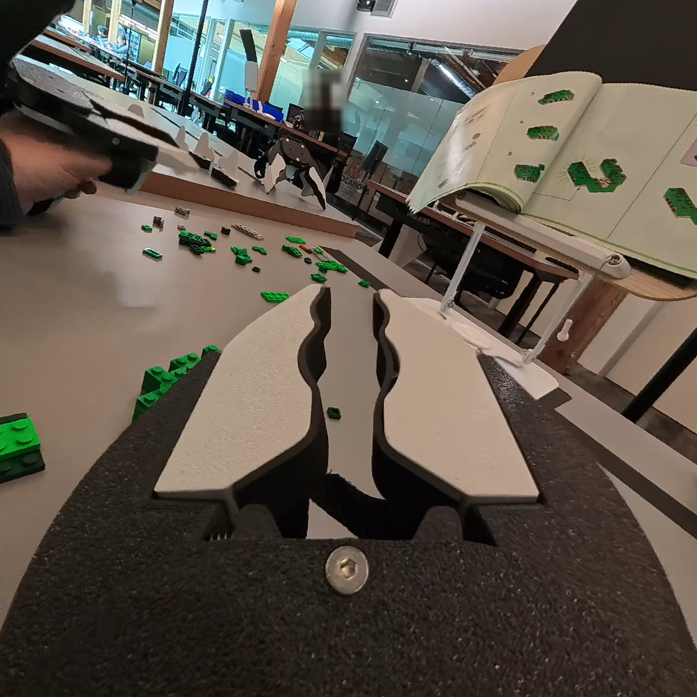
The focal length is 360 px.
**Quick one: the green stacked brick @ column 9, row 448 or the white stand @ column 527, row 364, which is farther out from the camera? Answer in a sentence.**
Of the white stand @ column 527, row 364 and the green stacked brick @ column 9, row 448, the one sitting further away is the white stand.

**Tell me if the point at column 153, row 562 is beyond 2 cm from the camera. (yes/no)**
yes

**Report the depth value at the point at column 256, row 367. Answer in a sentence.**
The camera is separated from the point at column 256, row 367 by 8.9 cm.

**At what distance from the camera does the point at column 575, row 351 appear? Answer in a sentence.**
The distance from the camera to the point at column 575, row 351 is 225.1 cm.

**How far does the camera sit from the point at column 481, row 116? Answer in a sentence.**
The point at column 481, row 116 appears at a camera distance of 44.4 cm.

